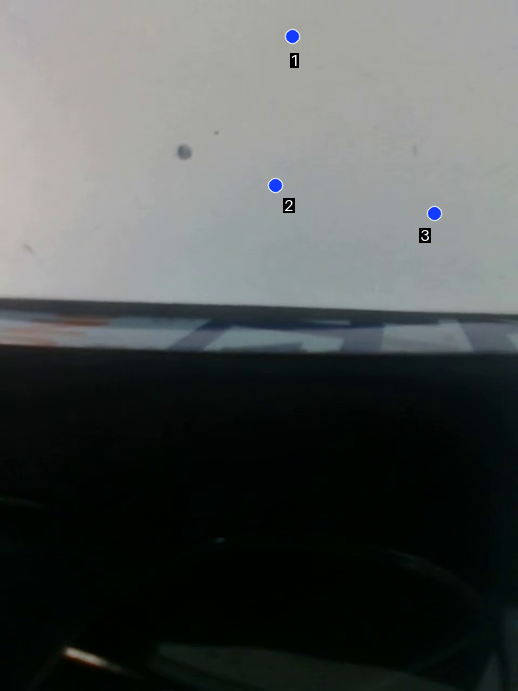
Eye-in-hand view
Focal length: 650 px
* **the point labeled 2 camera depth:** 15 centimeters
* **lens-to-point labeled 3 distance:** 15 centimeters
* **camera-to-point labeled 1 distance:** 15 centimeters
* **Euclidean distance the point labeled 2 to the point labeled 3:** 4 centimeters
